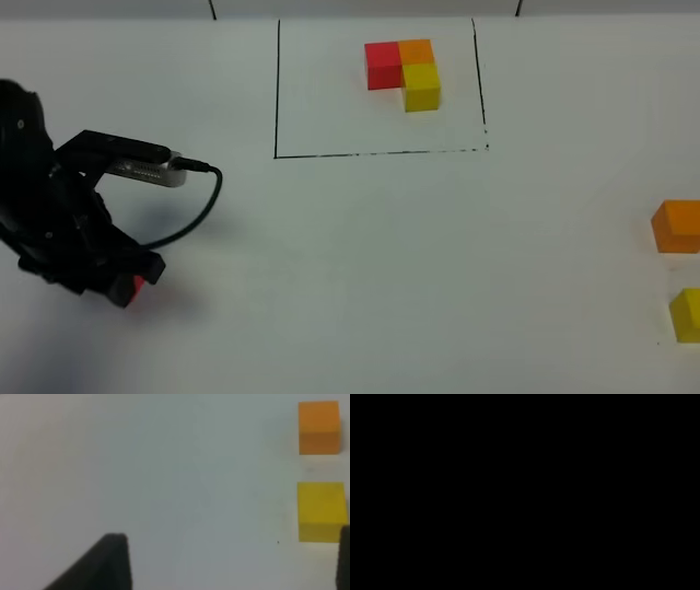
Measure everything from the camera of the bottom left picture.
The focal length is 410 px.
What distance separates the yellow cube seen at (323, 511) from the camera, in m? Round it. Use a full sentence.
In camera coordinates, the yellow cube seen at (323, 511) has a depth of 0.35 metres.
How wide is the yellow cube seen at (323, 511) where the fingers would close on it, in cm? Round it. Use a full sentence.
To grasp the yellow cube seen at (323, 511), the gripper must open about 4 centimetres.
